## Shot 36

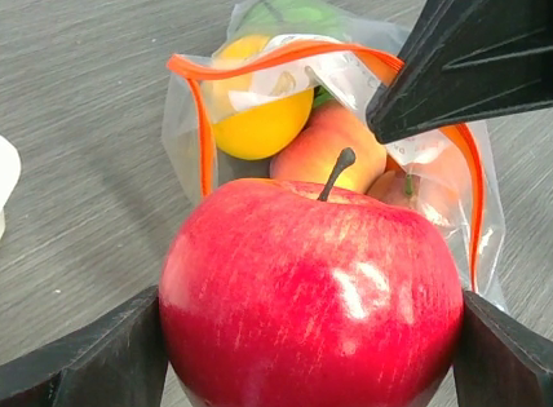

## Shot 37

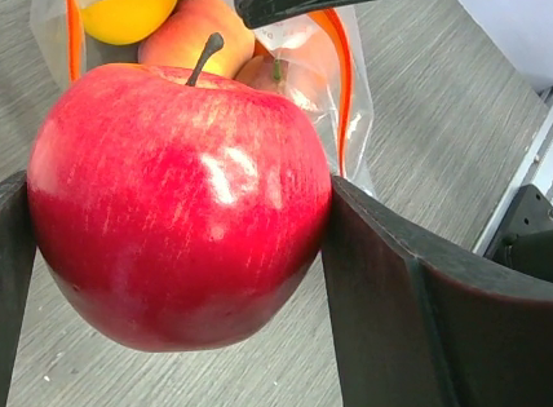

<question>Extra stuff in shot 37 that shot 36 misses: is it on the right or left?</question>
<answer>Right.</answer>
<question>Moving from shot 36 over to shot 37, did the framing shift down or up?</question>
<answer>Down.</answer>
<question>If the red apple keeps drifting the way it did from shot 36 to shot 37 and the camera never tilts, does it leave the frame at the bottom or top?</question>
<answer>Top.</answer>
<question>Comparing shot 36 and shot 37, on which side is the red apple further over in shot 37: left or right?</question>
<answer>Left.</answer>
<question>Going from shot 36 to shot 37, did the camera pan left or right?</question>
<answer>Right.</answer>
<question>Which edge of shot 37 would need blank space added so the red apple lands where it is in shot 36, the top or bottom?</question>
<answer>Top.</answer>
